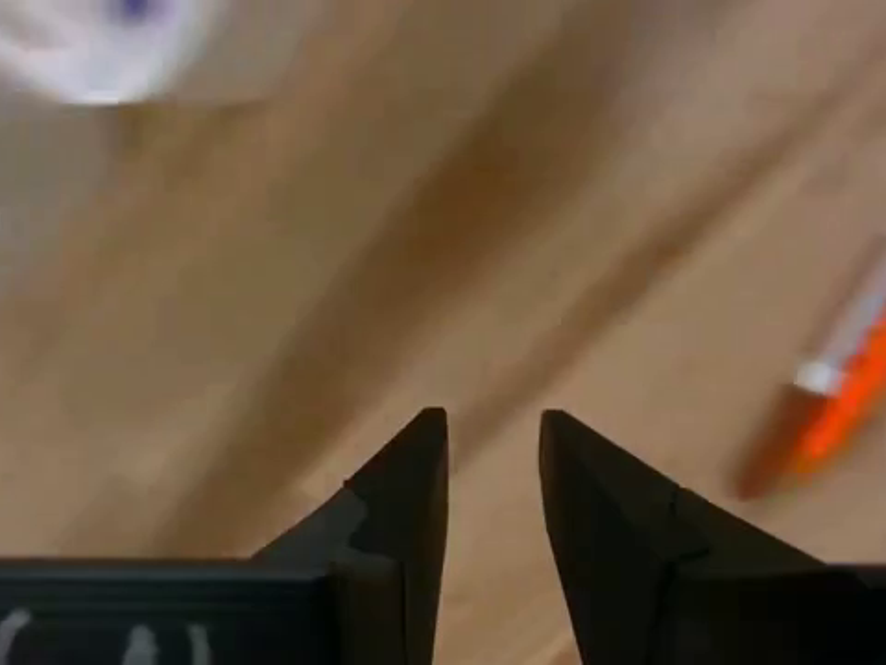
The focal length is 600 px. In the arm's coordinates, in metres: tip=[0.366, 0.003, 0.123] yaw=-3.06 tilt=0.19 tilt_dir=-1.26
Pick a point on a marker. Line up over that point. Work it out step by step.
Marker: at (879, 313)
Spot straight below the gripper: (489, 334)
Offset right in the picture ≈ 0.141 m
Offset up in the picture ≈ 0.009 m
Picture right, in the arm's axes = (cos(yaw), sin(yaw)) = (cos(-3.06), sin(-3.06)) = (-0.997, -0.082)
Picture up, in the arm's axes = (-sin(yaw), cos(yaw)) = (0.082, -0.997)
Move = offset right × picture right + offset up × picture up = 0.141 × (-0.997, -0.082) + 0.009 × (0.082, -0.997) = (-0.140, -0.021) m
New position = tip + move = (0.366, 0.003) + (-0.140, -0.021) = (0.226, -0.018) m
Length of the move = √((-0.140)² + (-0.021)²) = 0.142 m
Lined up to begin with (within 0.02 m)? 0.142 ≥ 0.02, so no
